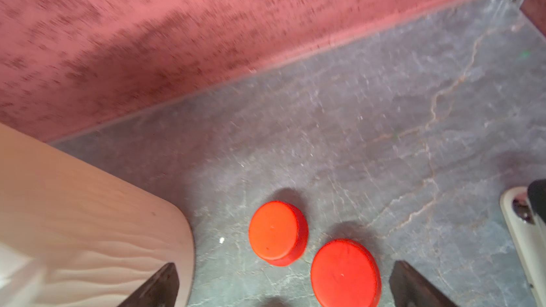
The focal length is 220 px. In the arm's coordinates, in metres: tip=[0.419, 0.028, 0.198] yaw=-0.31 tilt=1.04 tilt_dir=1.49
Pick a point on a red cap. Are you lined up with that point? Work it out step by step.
Red cap: at (343, 272)
Going straight down, the gripper lands at: (338, 287)
Offset right in the picture ≈ 0.007 m
Offset up in the picture ≈ 0.012 m
Picture right, in the arm's axes = (cos(yaw), sin(yaw)) = (cos(-0.31), sin(-0.31)) = (0.952, -0.305)
Picture up, in the arm's axes = (-sin(yaw), cos(yaw)) = (0.305, 0.952)
Move = offset right * picture right + offset up * picture up = 0.007 * (0.952, -0.305) + 0.012 * (0.305, 0.952) = (0.010, 0.009) m
New position = tip + move = (0.419, 0.028) + (0.010, 0.009) = (0.429, 0.037) m
Distance to move = sqrt(0.010^2 + 0.009^2) = 0.013 m
Lined up (within 0.02 m)? 0.013 < 0.02, so yes
